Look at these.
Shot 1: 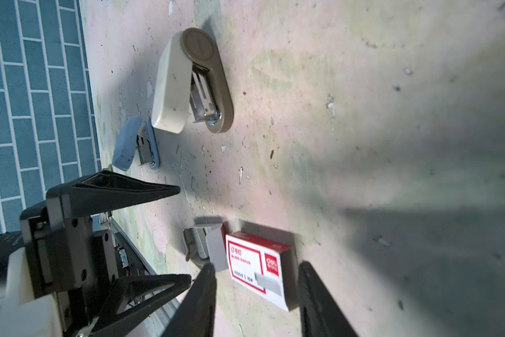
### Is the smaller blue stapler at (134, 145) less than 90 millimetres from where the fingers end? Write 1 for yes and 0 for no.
0

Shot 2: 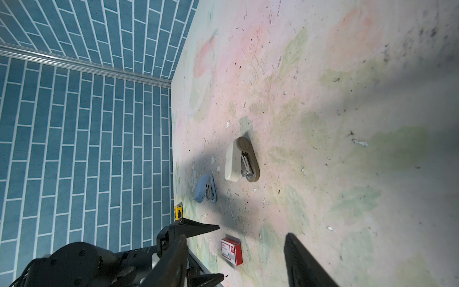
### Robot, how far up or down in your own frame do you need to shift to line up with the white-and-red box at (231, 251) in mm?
Down by 191 millimetres

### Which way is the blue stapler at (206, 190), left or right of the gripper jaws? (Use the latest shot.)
Left

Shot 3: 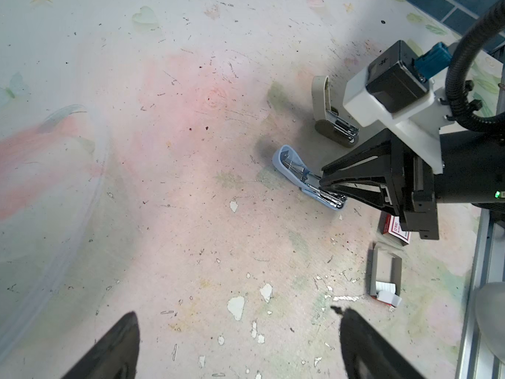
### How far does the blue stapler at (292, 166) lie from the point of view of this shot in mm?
Approximately 295 millimetres

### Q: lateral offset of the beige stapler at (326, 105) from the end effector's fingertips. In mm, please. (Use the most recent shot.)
Right by 115 millimetres

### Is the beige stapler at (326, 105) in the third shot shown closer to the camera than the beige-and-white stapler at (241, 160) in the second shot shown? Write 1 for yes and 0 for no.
0

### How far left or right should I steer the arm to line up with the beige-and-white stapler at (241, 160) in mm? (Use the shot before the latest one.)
Right by 15 millimetres

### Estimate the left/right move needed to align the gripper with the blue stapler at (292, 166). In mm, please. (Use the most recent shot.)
Right by 67 millimetres

